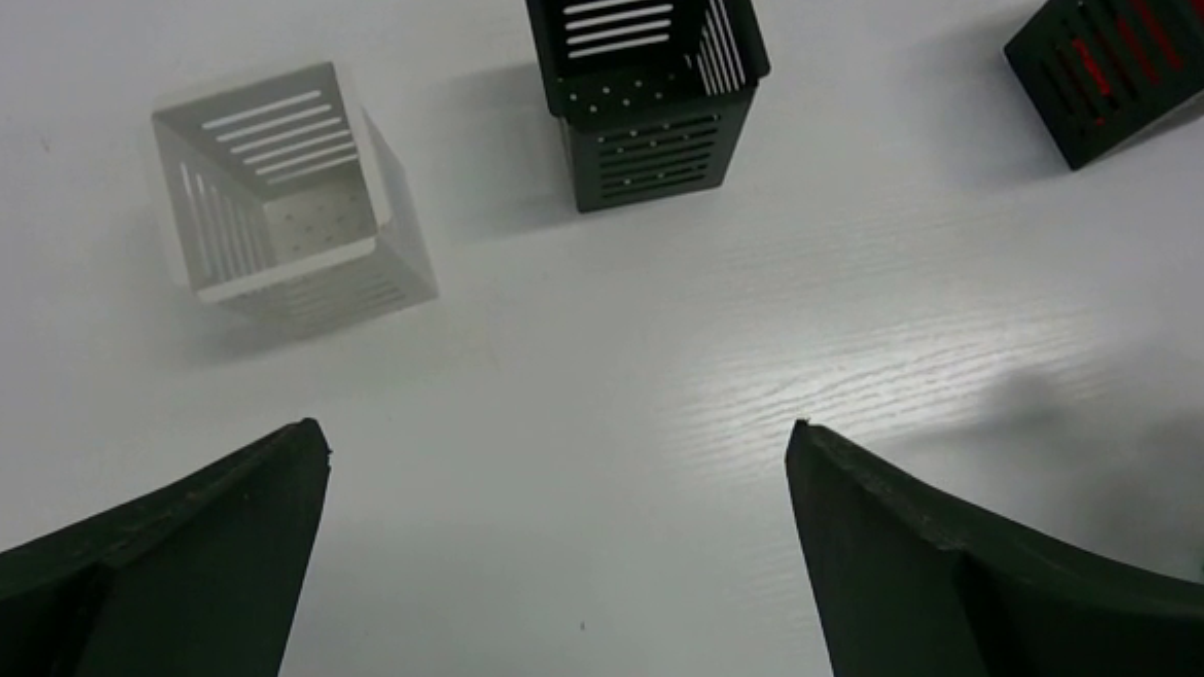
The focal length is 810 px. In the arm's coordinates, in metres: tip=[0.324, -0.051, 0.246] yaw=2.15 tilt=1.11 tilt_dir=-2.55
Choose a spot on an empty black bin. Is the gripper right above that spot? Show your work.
Empty black bin: pixel (643, 52)
Going straight down, the gripper lands at: (590, 498)
Offset right in the picture ≈ 0.029 m
Offset up in the picture ≈ 0.220 m
Picture right, in the arm's axes = (cos(yaw), sin(yaw)) = (cos(2.15), sin(2.15)) = (-0.547, 0.837)
Picture up, in the arm's axes = (-sin(yaw), cos(yaw)) = (-0.837, -0.547)
Move = offset right × picture right + offset up × picture up = 0.029 × (-0.547, 0.837) + 0.220 × (-0.837, -0.547) = (-0.200, -0.096) m
Goal = tip + move = (0.324, -0.051) + (-0.200, -0.096) = (0.124, -0.147) m
Length of the move = √((-0.200)² + (-0.096)²) = 0.222 m
Lined up (within 0.02 m)? 0.222 ≥ 0.02, so no
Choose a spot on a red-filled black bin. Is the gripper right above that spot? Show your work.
Red-filled black bin: pixel (1139, 21)
Going straight down, the gripper lands at: (590, 498)
Offset right in the picture ≈ 0.231 m
Offset up in the picture ≈ 0.187 m
Picture right, in the arm's axes = (cos(yaw), sin(yaw)) = (cos(2.15), sin(2.15)) = (-0.547, 0.837)
Picture up, in the arm's axes = (-sin(yaw), cos(yaw)) = (-0.837, -0.547)
Move = offset right × picture right + offset up × picture up = 0.231 × (-0.547, 0.837) + 0.187 × (-0.837, -0.547) = (-0.283, 0.091) m
Goal = tip + move = (0.324, -0.051) + (-0.283, 0.091) = (0.041, 0.040) m
Length of the move = √((-0.283)² + 0.091²) = 0.297 m
Lined up (within 0.02 m)? 0.297 ≥ 0.02, so no
